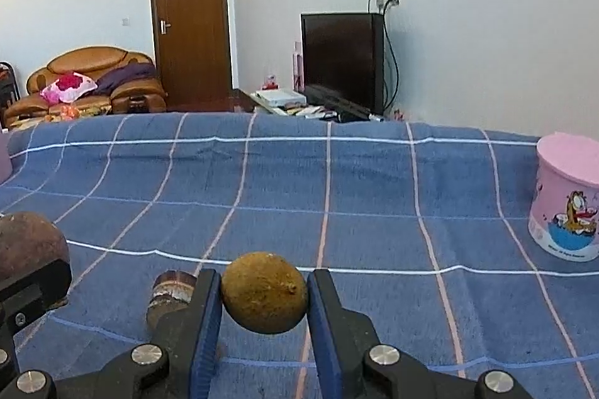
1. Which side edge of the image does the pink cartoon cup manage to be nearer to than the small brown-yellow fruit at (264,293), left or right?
right
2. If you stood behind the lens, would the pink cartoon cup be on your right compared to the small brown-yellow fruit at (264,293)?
yes
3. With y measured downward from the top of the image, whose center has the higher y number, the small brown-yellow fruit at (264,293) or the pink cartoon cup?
the small brown-yellow fruit
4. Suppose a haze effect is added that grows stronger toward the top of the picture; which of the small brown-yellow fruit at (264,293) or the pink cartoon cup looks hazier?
the pink cartoon cup
